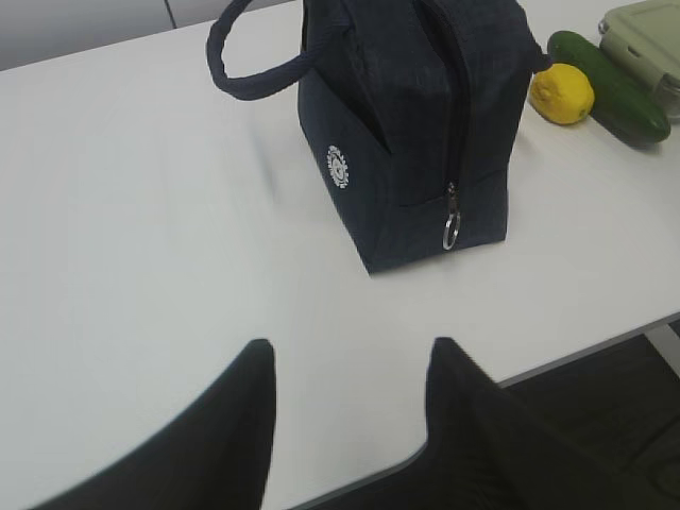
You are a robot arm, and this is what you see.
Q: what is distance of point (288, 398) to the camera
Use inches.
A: 14.3
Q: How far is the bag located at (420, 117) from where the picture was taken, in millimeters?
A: 313
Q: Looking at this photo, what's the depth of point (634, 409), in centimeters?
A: 101.5
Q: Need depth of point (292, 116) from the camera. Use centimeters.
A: 54.7
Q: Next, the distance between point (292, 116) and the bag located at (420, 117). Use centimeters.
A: 26.0
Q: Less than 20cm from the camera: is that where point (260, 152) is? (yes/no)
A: No.
